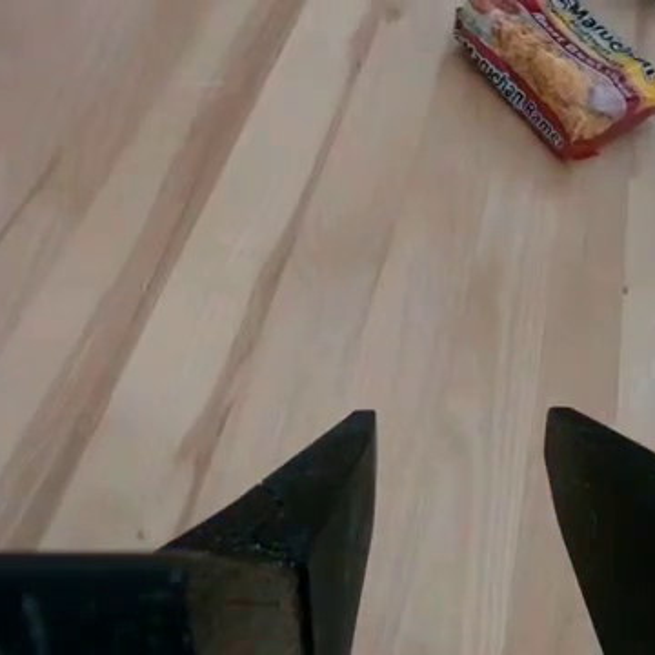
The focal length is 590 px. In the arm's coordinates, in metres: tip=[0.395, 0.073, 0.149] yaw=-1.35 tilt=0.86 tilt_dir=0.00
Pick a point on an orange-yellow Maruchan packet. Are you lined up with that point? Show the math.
Orange-yellow Maruchan packet: at (575, 80)
Spot straight below the gripper: (337, 542)
Gap right in the picture ≈ 0.122 m
Gap up in the picture ≈ 0.259 m
Picture right, in the arm's axes = (cos(yaw), sin(yaw)) = (cos(-1.35), sin(-1.35)) = (0.219, -0.976)
Picture up, in the arm's axes = (-sin(yaw), cos(yaw)) = (0.976, 0.219)
Move = gap right · picture right + gap up · picture up = 0.122 · (0.219, -0.976) + 0.259 · (0.976, 0.219) = (0.280, -0.062) m
New position = tip + move = (0.395, 0.073) + (0.280, -0.062) = (0.675, 0.011) m
Distance to move = √(0.280² + (-0.062)²) = 0.287 m
Lined up (within 0.02 m)? 0.287 ≥ 0.02, so no
